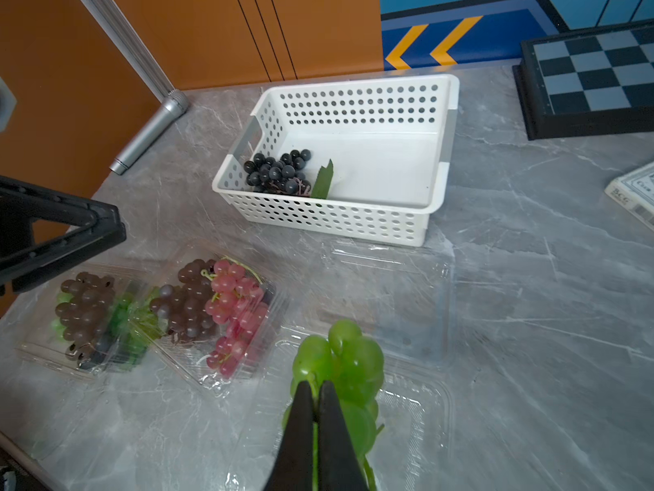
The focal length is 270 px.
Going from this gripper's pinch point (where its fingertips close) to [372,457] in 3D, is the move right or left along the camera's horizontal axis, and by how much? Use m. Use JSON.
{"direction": "right", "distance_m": 0.046}

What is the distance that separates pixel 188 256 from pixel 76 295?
0.479ft

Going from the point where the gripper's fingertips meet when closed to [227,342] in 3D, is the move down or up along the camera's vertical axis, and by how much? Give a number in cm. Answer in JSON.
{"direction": "down", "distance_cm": 5.5}

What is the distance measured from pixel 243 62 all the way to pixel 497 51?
0.534 metres

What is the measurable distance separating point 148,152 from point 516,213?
72.2 cm

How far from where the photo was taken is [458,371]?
28.3 centimetres

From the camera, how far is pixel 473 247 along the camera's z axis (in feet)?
1.104

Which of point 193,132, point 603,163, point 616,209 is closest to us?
point 616,209

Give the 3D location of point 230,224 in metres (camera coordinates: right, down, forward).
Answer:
(-0.162, -0.034, 0.452)

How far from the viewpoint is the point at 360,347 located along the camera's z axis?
0.139m

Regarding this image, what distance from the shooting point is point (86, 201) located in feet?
0.571

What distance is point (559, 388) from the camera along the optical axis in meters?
0.259

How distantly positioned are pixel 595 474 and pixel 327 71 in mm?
686

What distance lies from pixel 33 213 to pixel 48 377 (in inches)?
14.77

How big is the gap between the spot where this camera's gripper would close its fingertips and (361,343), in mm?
49

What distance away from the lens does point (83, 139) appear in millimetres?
595

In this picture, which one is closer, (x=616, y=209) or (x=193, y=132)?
(x=616, y=209)

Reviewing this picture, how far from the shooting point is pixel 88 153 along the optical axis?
1.993 feet

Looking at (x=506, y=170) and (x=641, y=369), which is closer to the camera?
(x=641, y=369)

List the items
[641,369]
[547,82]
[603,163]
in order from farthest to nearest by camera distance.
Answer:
[547,82] → [603,163] → [641,369]

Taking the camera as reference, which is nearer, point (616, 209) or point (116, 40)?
point (616, 209)

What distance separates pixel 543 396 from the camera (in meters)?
0.259

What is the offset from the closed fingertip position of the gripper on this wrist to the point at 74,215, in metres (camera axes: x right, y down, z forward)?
(-0.167, -0.068, 0.082)

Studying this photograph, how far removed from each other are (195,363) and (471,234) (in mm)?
380

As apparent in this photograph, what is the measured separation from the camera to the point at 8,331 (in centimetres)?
46.5

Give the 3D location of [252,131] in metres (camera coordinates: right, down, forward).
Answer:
(-0.119, -0.168, 0.429)

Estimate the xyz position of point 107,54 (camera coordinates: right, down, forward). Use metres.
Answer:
(-0.525, -0.426, 0.625)
